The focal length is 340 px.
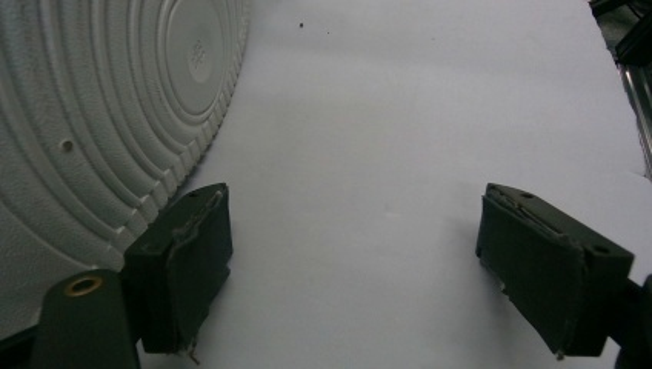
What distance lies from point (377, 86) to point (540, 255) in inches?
3.66

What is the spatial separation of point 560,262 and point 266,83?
4.66 inches

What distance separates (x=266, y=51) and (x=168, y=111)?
70 millimetres

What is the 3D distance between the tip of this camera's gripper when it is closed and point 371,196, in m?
0.01

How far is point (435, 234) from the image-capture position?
0.311ft

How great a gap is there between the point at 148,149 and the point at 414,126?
3.59 inches

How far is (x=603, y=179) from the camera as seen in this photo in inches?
4.55

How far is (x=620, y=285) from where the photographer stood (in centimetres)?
5.7

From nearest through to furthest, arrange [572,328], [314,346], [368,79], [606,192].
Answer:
[572,328] → [314,346] → [606,192] → [368,79]

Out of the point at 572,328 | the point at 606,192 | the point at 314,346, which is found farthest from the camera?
the point at 606,192

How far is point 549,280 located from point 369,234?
44mm

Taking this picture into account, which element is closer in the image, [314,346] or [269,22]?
[314,346]

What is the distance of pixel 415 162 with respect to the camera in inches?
4.79

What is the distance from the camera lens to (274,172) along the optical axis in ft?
0.39

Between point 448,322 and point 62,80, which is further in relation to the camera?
point 448,322

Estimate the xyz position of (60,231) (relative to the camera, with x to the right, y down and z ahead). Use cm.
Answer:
(-5.3, 1.0, 6.7)

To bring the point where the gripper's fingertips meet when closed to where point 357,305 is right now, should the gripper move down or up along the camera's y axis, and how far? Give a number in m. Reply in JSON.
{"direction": "down", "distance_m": 0.029}

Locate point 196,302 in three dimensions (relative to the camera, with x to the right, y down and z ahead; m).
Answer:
(-0.027, 0.025, 0.071)

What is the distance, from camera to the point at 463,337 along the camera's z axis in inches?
3.67

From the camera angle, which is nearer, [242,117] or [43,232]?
[43,232]

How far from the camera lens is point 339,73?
0.14m

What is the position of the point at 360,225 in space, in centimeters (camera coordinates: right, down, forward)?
(1.0, 1.2, 9.7)

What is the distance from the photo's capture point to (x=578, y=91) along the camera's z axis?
0.14m

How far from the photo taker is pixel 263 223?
0.362ft

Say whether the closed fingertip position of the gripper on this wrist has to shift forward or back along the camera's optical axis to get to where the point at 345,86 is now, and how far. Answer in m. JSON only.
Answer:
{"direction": "forward", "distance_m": 0.027}

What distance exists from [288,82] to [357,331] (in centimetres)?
9.9

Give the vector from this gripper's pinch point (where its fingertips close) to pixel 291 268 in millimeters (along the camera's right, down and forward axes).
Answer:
(-19, 19, -9)
